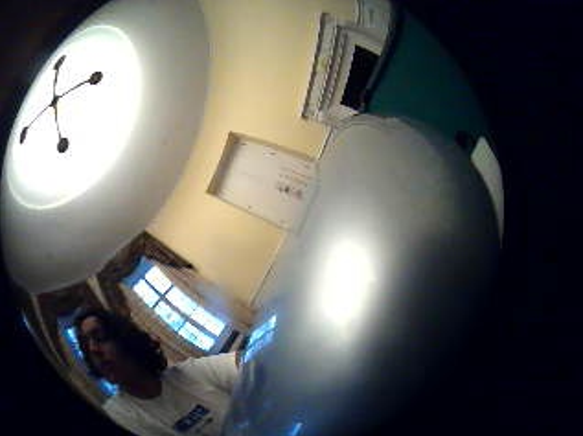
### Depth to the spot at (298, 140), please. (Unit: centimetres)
The distance between the lens and the spot at (298, 140) is 239.9 cm.

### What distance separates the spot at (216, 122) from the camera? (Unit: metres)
The spot at (216, 122) lies at roughly 2.457 m from the camera.

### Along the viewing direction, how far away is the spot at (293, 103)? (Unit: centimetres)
Measured from the camera, the spot at (293, 103) is 207.8 cm away.

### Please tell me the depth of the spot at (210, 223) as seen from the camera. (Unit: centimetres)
The depth of the spot at (210, 223) is 248.7 cm.

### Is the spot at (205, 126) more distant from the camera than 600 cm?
no

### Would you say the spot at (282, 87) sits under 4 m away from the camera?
yes

